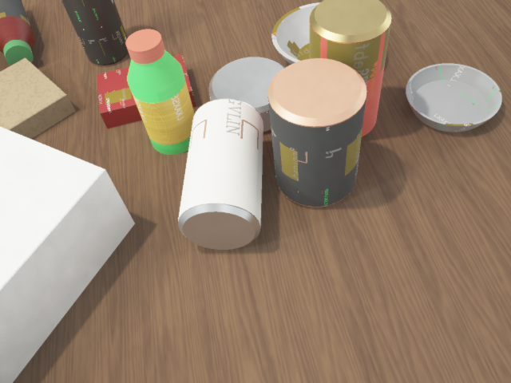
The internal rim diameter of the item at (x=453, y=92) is 8.5 cm.
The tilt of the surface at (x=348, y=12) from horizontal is 0°.
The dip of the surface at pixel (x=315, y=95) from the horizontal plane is 0°.
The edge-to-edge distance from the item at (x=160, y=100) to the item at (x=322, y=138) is 9.1 cm.
